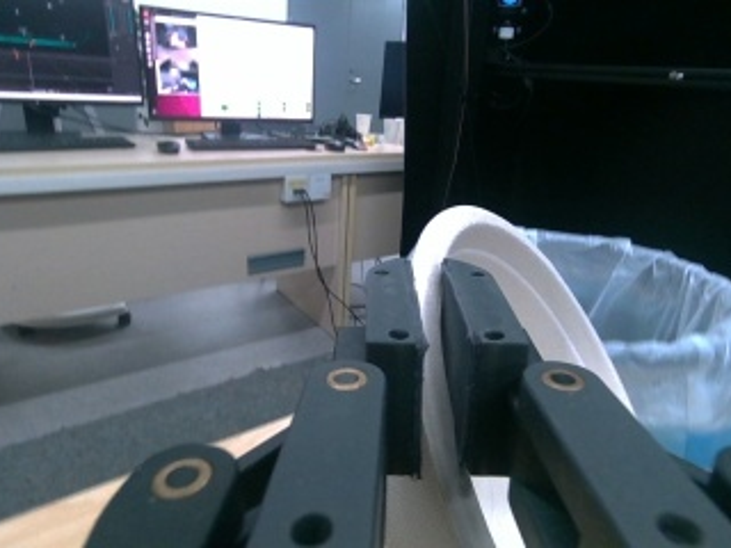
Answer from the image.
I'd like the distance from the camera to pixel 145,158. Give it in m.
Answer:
1.419 m
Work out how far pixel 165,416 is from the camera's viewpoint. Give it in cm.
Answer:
148.8 cm
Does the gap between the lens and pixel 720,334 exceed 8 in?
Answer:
Yep
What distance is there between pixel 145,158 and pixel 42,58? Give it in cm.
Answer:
46.0 cm
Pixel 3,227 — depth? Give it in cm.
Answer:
125.1 cm
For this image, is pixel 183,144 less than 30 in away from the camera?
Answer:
Nope
